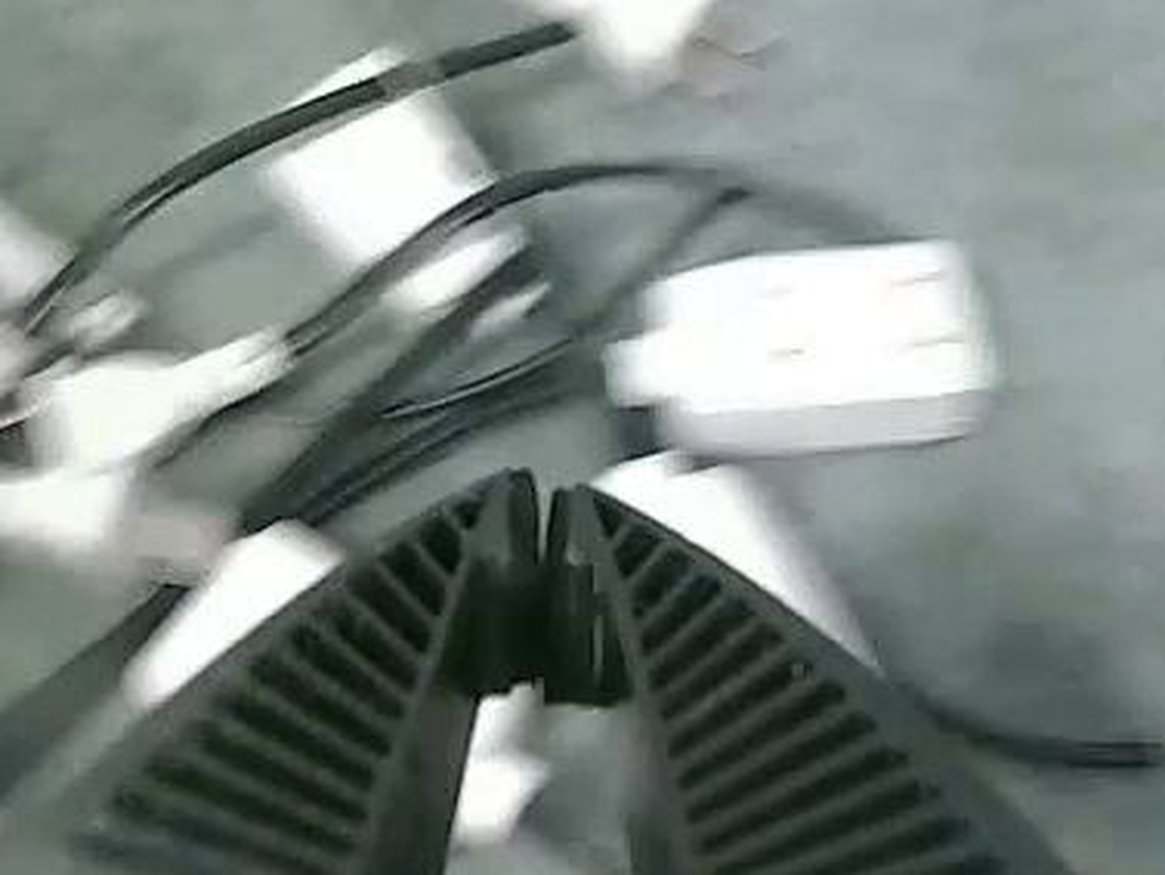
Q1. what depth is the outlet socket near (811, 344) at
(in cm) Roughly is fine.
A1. roughly 23 cm

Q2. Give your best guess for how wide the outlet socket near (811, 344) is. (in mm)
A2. roughly 34 mm

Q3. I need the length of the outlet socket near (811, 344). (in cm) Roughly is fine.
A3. roughly 7 cm

